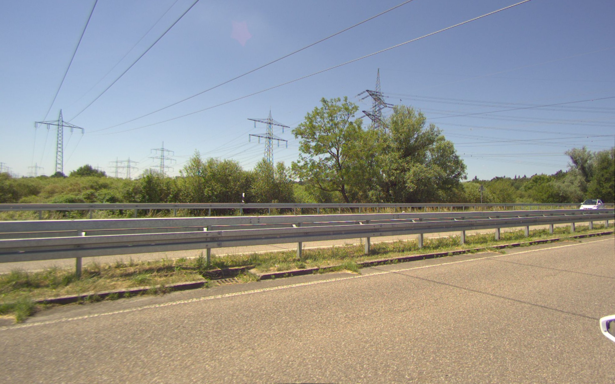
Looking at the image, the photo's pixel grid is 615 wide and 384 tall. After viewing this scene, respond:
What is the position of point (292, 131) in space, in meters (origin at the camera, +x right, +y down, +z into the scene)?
(-1.81, -6.53, 33.89)

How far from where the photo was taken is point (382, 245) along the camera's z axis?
8.30 m

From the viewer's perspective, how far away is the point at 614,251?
8653 millimetres

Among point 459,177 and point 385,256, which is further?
point 459,177

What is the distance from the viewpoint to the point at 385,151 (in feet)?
128

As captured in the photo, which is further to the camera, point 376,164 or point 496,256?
point 376,164

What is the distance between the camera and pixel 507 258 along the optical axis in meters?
7.47

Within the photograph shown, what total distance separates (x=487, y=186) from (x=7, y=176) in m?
64.6

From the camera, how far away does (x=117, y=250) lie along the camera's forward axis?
5.03 metres

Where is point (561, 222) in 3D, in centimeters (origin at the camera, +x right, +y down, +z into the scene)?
(1244, 134, 1563)

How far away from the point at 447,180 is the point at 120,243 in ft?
138

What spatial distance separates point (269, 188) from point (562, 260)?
24.8m

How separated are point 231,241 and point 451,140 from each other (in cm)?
4131

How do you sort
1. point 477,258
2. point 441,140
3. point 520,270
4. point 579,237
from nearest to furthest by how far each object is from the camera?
point 520,270 < point 477,258 < point 579,237 < point 441,140

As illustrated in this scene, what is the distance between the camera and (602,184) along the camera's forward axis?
76.4 m

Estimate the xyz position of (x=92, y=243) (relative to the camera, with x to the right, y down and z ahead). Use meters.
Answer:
(-3.39, 0.74, 4.91)

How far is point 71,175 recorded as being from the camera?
32.5 m

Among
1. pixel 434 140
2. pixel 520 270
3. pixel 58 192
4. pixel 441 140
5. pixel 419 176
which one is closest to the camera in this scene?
pixel 520 270

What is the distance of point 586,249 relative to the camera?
8.87 meters

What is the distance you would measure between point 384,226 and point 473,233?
5253 millimetres

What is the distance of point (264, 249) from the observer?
7583 millimetres

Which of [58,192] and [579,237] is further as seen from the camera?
[58,192]

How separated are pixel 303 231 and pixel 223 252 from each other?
2380 mm
